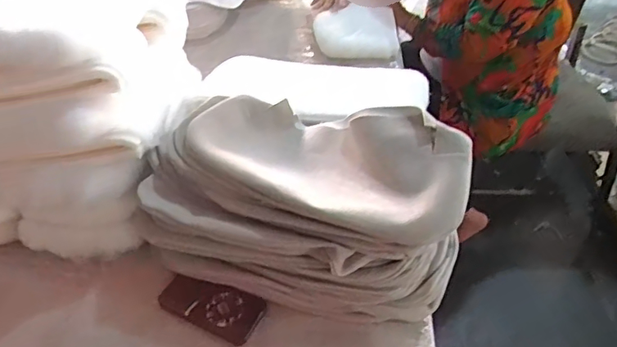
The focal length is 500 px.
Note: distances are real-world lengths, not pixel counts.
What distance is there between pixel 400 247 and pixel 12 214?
63.4 centimetres

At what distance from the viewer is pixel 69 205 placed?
0.795 metres

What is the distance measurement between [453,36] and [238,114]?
2.492 ft

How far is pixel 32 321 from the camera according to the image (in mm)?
780

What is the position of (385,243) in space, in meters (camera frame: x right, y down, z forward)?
(0.104, 0.094, 0.685)

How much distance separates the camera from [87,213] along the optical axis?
0.811 m

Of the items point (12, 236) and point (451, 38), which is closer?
point (12, 236)

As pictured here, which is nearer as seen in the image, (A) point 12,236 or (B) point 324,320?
(B) point 324,320

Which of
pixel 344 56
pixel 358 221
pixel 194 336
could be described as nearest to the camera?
pixel 358 221

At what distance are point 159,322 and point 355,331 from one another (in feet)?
0.975

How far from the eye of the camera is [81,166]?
0.774 meters

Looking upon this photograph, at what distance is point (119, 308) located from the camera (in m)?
0.783

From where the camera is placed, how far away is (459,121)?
1508mm

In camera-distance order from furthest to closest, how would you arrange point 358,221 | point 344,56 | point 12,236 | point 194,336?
point 344,56 → point 12,236 → point 194,336 → point 358,221

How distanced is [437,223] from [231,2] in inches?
39.50

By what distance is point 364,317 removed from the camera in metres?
0.758

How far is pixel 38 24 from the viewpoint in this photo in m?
0.814

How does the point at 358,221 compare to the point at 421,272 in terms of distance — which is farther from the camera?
the point at 421,272

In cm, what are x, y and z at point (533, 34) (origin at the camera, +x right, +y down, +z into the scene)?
(58.0, -35.9, 131.7)

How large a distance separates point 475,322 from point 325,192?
103.0 cm

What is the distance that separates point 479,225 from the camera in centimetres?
171.7

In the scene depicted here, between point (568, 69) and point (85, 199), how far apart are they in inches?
64.76

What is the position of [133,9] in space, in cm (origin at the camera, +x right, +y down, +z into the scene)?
(-31.3, -29.4, 88.0)
